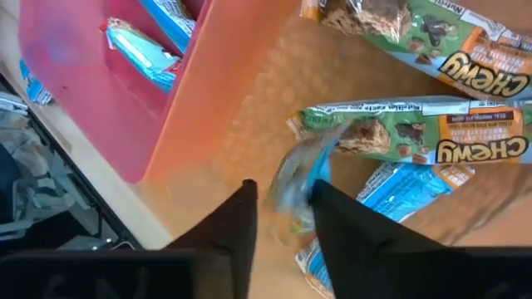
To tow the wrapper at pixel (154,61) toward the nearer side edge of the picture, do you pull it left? Yes
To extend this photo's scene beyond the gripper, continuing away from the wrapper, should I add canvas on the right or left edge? Right
